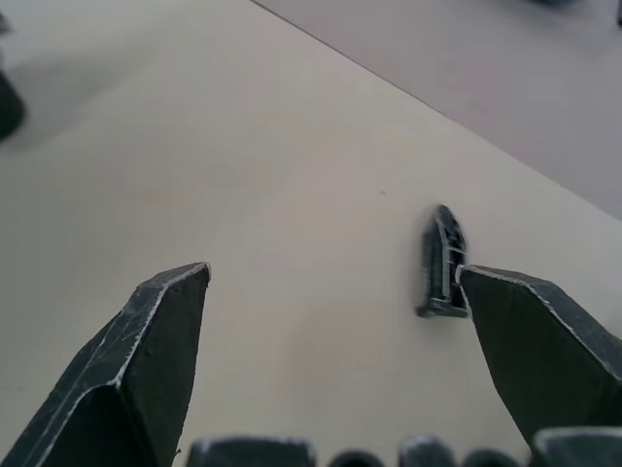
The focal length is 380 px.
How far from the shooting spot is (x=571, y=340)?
2.50 inches

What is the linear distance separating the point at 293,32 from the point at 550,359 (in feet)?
0.972

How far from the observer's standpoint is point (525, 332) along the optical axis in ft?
0.247

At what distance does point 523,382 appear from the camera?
0.251ft

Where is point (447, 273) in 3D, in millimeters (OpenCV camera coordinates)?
(72, 23, 207)

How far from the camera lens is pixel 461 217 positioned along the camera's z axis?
0.244 m

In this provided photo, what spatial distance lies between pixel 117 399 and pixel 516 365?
0.075 meters

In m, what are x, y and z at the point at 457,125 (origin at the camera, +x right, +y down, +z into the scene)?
(0.105, -0.078, 0.283)

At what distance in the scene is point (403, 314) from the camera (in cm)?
20.6

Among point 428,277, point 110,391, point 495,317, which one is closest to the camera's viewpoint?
point 110,391

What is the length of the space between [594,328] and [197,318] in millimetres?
82

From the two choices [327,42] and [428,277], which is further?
[327,42]

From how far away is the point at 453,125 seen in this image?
0.926ft

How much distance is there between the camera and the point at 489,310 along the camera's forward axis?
8.9cm

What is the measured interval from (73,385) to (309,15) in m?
0.323

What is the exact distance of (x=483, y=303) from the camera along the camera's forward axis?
0.091 meters

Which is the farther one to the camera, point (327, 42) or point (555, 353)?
point (327, 42)

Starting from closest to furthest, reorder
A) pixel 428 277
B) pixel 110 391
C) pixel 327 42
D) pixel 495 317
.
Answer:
pixel 110 391 → pixel 495 317 → pixel 428 277 → pixel 327 42

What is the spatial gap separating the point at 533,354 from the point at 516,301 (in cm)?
1.1

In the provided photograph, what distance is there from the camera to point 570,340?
0.210 feet

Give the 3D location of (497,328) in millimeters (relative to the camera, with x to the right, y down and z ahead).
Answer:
(41, 22, 86)

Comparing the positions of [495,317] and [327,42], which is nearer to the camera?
[495,317]
